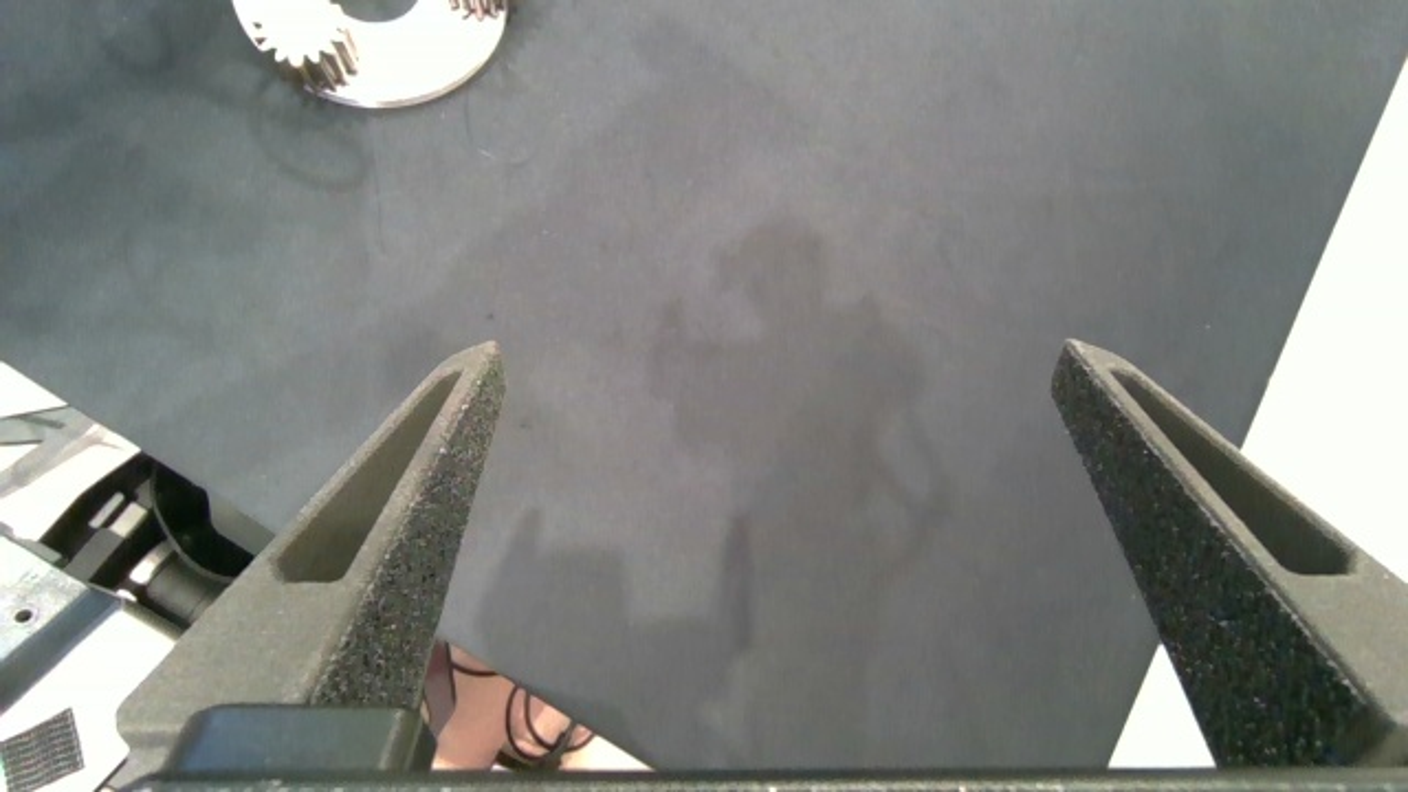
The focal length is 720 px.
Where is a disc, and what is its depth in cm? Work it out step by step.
Pixel: (377, 69)
Edges: (267, 55), (491, 55)
Size in the image = 491 - 267 = 224 px
Actual size ≈ 10.9 cm
Depth = focal length · actual size / size in the image = 720 · 10.9 / 224 = 35.0 cm
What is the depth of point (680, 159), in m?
0.40
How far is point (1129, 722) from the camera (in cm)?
39.7
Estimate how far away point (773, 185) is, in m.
0.41
